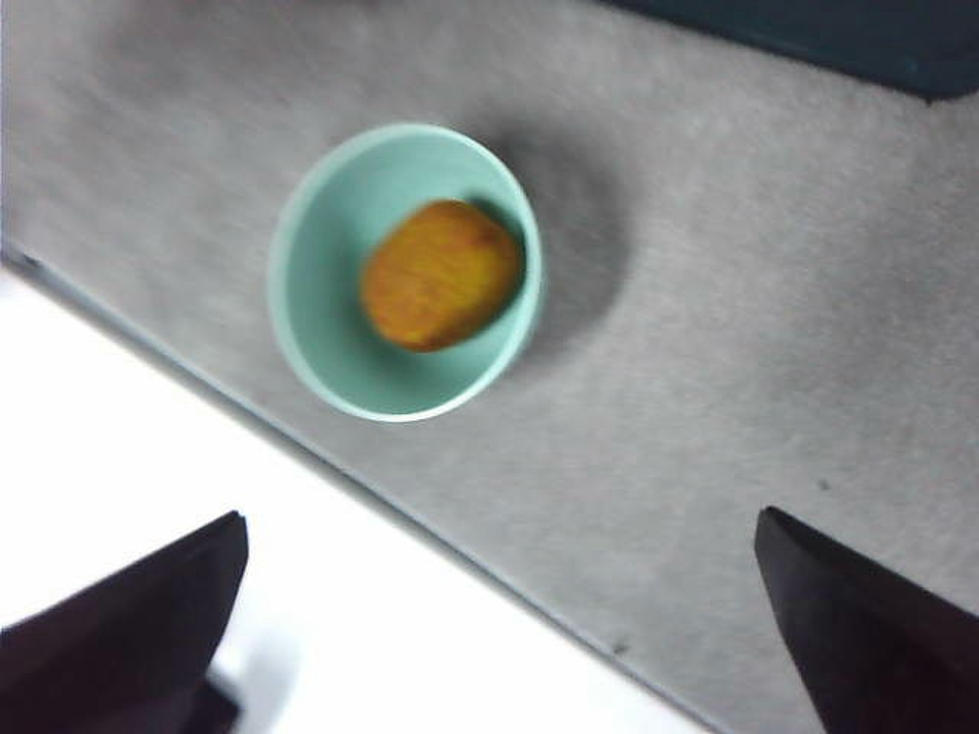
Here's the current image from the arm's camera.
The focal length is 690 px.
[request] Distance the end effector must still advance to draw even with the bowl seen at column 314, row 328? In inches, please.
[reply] 7.3 inches
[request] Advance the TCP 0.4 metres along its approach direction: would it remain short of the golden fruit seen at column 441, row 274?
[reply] No
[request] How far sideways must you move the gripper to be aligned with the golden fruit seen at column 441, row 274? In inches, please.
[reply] Left by 1.0 inches
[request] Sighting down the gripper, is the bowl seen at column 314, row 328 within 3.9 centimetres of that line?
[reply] No
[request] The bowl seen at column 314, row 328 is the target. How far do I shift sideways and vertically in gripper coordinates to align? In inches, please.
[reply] Left by 3.3 inches, down by 0.9 inches
